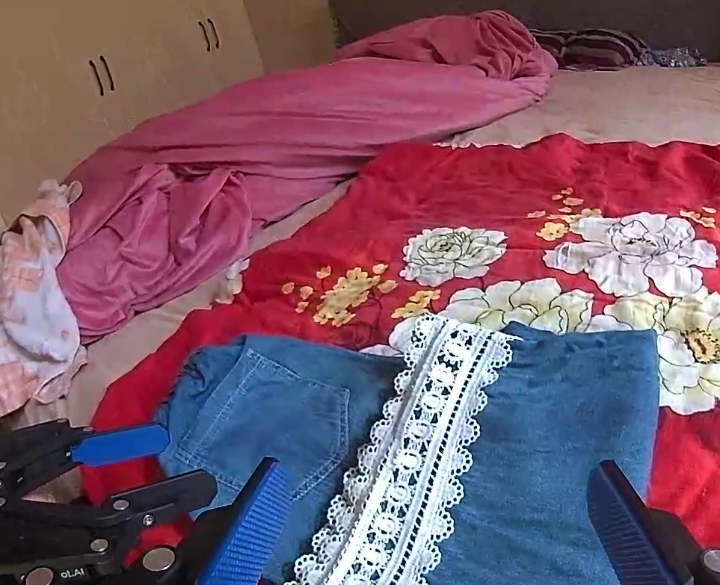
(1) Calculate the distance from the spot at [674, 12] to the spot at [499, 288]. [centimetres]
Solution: 193.2
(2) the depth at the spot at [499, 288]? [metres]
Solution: 0.395
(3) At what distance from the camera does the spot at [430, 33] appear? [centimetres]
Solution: 116.2
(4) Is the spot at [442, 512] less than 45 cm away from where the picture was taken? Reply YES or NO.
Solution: YES
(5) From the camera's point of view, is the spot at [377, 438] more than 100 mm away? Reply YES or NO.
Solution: YES
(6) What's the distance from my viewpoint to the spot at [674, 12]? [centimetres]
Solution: 133.9
